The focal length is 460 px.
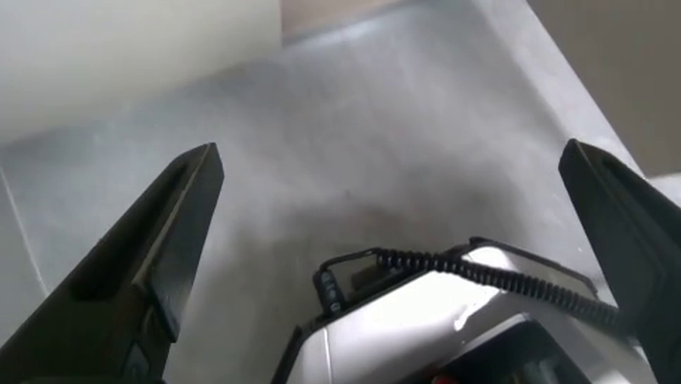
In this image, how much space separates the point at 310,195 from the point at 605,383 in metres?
0.456

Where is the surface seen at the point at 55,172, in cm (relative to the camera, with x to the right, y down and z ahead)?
(-40.9, -2.8, 67.0)

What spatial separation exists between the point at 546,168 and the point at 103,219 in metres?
0.707

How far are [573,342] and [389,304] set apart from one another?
215 millimetres

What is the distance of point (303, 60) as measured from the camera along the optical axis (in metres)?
0.728

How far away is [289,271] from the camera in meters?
0.706

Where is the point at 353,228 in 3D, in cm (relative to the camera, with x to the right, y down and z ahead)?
(2.1, 5.6, 72.1)

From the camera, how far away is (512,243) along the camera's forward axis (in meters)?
0.748

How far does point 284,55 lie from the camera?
2.380 feet

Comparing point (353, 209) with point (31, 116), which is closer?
point (31, 116)

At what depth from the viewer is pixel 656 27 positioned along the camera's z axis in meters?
0.531

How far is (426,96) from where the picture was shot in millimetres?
753

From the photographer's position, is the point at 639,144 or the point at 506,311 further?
the point at 639,144

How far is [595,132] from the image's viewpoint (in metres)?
0.784

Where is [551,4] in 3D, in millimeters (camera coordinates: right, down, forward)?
(314, -278, 654)

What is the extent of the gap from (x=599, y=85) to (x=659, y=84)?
0.313 ft

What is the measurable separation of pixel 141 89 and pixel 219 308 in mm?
331

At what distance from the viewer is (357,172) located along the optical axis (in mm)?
728

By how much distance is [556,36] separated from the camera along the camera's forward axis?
677mm

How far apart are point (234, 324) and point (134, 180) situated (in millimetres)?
260

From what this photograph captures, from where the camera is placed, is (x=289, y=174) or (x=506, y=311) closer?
(x=506, y=311)
